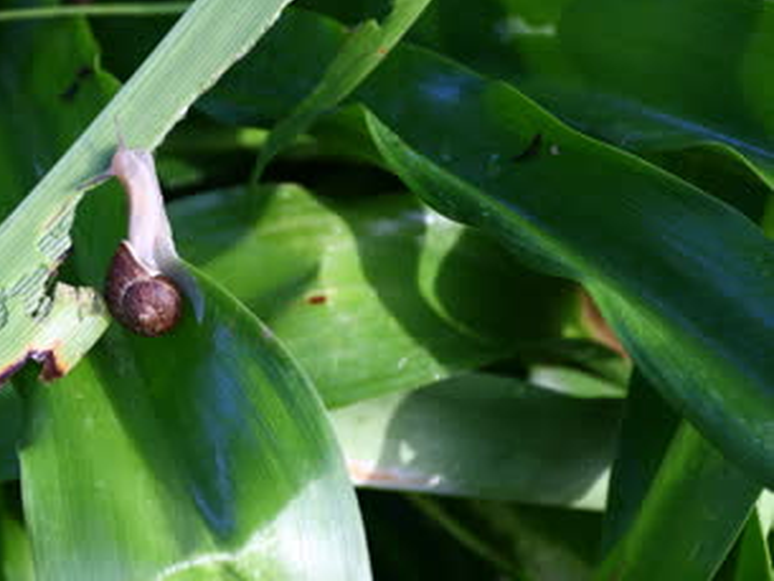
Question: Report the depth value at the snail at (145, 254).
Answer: About 57.2 cm

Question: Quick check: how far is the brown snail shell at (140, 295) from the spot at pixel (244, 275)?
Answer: About 14.0 cm

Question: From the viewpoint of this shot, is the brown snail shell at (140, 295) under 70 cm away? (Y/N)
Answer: Y

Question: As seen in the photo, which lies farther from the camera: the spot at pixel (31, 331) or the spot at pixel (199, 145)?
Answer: The spot at pixel (199, 145)

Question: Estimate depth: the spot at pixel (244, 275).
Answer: About 70.5 cm

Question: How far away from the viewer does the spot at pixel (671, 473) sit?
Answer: About 64.4 cm

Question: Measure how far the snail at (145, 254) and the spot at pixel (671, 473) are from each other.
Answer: About 18.8 cm

